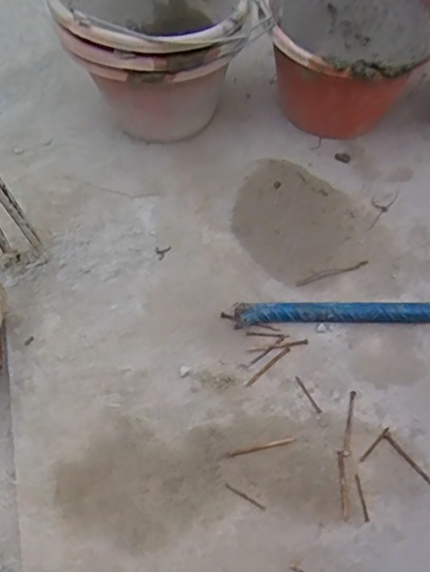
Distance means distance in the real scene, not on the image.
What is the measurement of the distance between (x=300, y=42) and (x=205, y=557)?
1.989 feet

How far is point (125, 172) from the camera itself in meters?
0.785

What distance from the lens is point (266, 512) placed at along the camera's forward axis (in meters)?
0.549

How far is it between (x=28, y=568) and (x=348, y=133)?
69.0cm

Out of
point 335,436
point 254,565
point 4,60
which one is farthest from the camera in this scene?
point 4,60

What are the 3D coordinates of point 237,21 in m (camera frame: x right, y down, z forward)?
(0.027, -0.319, 0.656)

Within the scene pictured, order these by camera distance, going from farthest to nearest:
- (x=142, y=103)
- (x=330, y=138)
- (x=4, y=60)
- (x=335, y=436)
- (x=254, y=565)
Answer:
(x=4, y=60) > (x=330, y=138) > (x=142, y=103) > (x=335, y=436) > (x=254, y=565)

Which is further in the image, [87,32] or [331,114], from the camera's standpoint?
[331,114]

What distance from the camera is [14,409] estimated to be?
609mm

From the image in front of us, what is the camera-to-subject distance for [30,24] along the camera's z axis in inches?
38.40

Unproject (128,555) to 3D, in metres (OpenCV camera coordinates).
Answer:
(-0.086, 0.269, 0.530)

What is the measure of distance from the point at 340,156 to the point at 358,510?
1.591 feet

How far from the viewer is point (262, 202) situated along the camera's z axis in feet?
2.480

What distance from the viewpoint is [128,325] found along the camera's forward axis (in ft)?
2.169

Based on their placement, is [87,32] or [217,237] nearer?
[87,32]

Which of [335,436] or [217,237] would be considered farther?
[217,237]

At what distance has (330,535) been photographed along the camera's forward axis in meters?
0.538

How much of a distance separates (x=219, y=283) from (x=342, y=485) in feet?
0.910

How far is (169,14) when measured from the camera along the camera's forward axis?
0.816 meters

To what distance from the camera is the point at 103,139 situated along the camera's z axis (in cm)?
82.0

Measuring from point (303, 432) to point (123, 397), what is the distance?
0.207 meters

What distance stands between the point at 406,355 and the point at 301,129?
0.380 m

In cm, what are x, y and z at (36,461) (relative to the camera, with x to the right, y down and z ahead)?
(-19.3, 19.0, 57.6)
